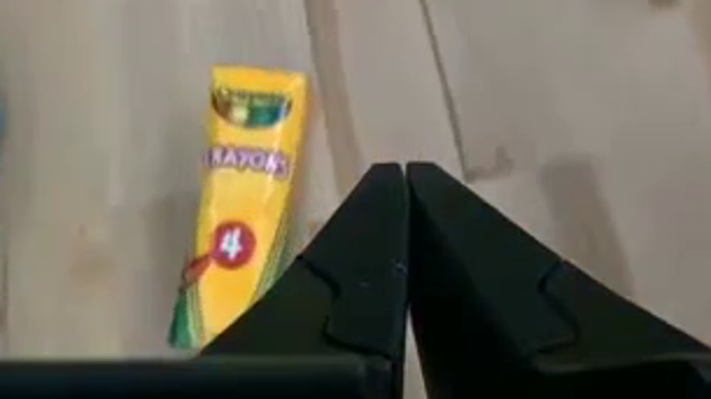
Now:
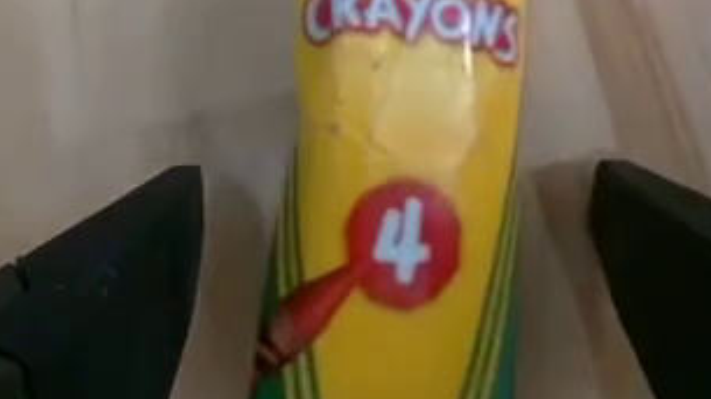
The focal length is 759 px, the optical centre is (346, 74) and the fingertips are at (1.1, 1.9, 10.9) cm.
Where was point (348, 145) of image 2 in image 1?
[214, 208]
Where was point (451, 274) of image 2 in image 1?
[250, 255]
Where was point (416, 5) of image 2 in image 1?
[243, 155]
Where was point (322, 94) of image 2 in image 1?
[207, 189]
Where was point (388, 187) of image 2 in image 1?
[228, 223]
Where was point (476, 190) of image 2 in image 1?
[263, 225]
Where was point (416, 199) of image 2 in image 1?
[238, 228]
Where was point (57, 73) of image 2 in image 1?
[111, 176]
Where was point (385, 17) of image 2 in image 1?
[231, 160]
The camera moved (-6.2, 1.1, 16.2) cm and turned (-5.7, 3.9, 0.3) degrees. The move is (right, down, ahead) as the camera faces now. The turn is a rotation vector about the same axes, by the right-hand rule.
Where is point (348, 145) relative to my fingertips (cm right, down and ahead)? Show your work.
Same point in image 1: (214, 208)
Lens distortion: small
With the camera's turn undone = (214, 208) rotated by (5.7, -3.9, -0.3) degrees = (163, 133)
Disparity in x = 163 − 348 = -185 px
Pixels from centre = 163 − 346 = -183 px
Depth = (focal length × move right − pixels from centre × move ahead) / disparity = (759 × (-6.2) − (-183) × 16.2) / (-185) = (-4705.8 − (-2964.6)) / (-185) = -1741.2 / (-185) = 9.4 cm
Right of the camera = (x − centre x) × depth / focal length = (348 − 346) × 9.4 / 759 = 0.0 cm
Down from the camera = (y − centre y) × depth / focal length = (145 − 74) × 9.4 / 759 = 0.9 cm
From the fingertips = (right, down, depth) − fingertips = (0.0, 0.9, 9.4) − (1.1, 1.9, 10.9) = (-1.1, -1.0, -1.5) cm
Would the fingertips close on that exact spot? maybe
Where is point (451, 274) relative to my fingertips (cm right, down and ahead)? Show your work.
Same point in image 1: (250, 255)
Lens distortion: small
With the camera's turn undone = (250, 255) rotated by (5.7, -3.9, -0.3) degrees = (200, 179)
Disparity in x = 200 − 451 = -251 px
Pixels from centre = 200 − 346 = -146 px
Depth = (focal length × move right − pixels from centre × move ahead) / disparity = (759 × (-6.2) − (-146) × 16.2) / (-251) = (-4705.8 − (-2365.2)) / (-251) = -2340.6 / (-251) = 9.3 cm
Right of the camera = (x − centre x) × depth / focal length = (451 − 346) × 9.3 / 759 = 1.3 cm
Down from the camera = (y − centre y) × depth / focal length = (274 − 74) × 9.3 / 759 = 2.5 cm
From the fingertips = (right, down, depth) − fingertips = (1.3, 2.5, 9.3) − (1.1, 1.9, 10.9) = (0.2, 0.6, -1.6) cm
Would the fingertips close on that exact spot? yes
